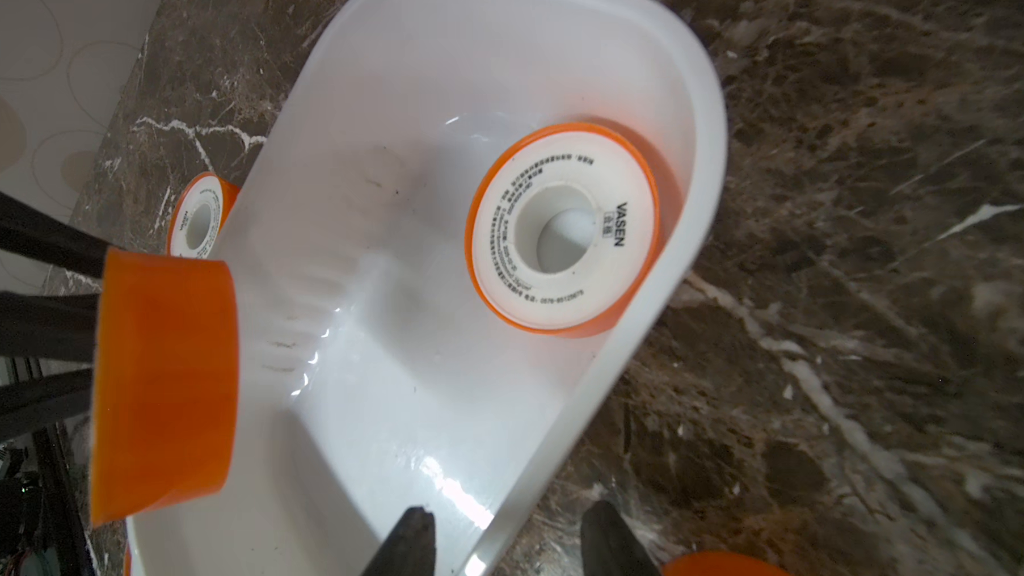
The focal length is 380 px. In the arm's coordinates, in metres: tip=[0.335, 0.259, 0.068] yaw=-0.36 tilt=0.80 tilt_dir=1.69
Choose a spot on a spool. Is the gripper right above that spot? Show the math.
Spool: at (564, 216)
Spot straight below the gripper: (510, 522)
Gap right in the picture ≈ 0.004 m
Gap up in the picture ≈ 0.091 m
Picture right, in the arm's axes = (cos(yaw), sin(yaw)) = (cos(-0.36), sin(-0.36)) = (0.936, -0.352)
Picture up, in the arm's axes = (-sin(yaw), cos(yaw)) = (0.352, 0.936)
Move = gap right * picture right + gap up * picture up = 0.004 * (0.936, -0.352) + 0.091 * (0.352, 0.936) = (0.036, 0.084) m
New position = tip + move = (0.335, 0.259) + (0.036, 0.084) = (0.371, 0.343) m
Length of the move = sqrt(0.036^2 + 0.084^2) = 0.091 m
Lined up (within 0.02 m)? 0.091 >= 0.02, so no
